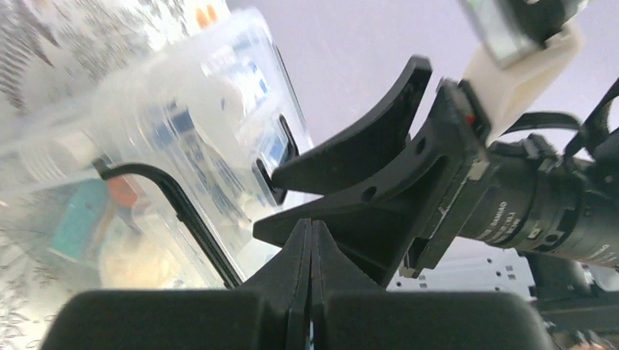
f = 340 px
I want the depth gap: how far behind the spot at [544, 228] is the spot at [3, 284]?
A. 1 cm B. 7 cm C. 3 cm D. 2 cm

C

camera to the spot at [378, 14] distance pls
A. 41 cm B. 61 cm C. 28 cm

B

Need depth of the spot at [536, 178] from the camera.
A. 16 cm B. 8 cm

A

Give me the depth of the spot at [219, 203].
A. 4 cm B. 18 cm C. 9 cm

B

Need the farther of the spot at [609, 228] and the spot at [13, 232] from the camera.
A. the spot at [609, 228] B. the spot at [13, 232]

B

